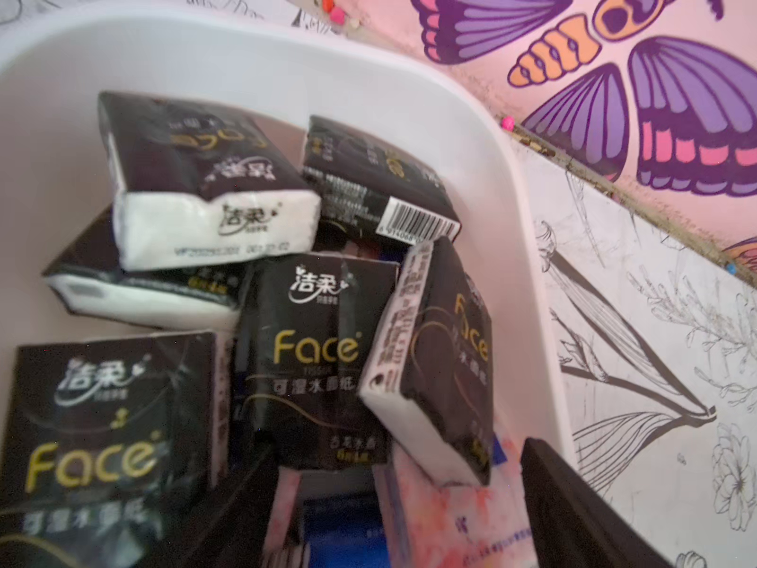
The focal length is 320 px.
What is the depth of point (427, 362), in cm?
8.1
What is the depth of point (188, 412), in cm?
8.2
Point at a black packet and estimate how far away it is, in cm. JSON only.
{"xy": [385, 194], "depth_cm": 11.3}
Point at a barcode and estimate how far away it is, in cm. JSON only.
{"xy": [407, 223], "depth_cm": 11.9}
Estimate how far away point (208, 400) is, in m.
0.085
